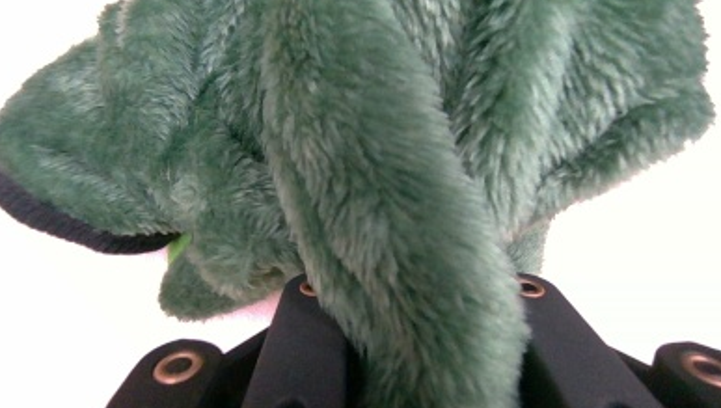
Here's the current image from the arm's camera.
1. What's the distance from my viewpoint to point [379, 384]? A rough figure will do. Tell me briefly.
The estimated depth of point [379, 384] from the camera is 6 cm.
2. Depth estimate for point [720, 272], please. A rough figure will do. Tell me briefly.
Point [720, 272] sits 13 cm from the camera.
3. Tell me the distance from the viewpoint to point [530, 101]. A rough figure will do. Tell me briefly.
In this image, the depth of point [530, 101] is roughly 7 cm.
4. the depth at point [427, 194]? A rough figure will do. Tell me briefly.
The range from the camera to point [427, 194] is 6 cm.
5. How far away does point [367, 49] sit from the point where this was shot? A rough figure will do. Tell me briefly.
In this image, the depth of point [367, 49] is roughly 7 cm.
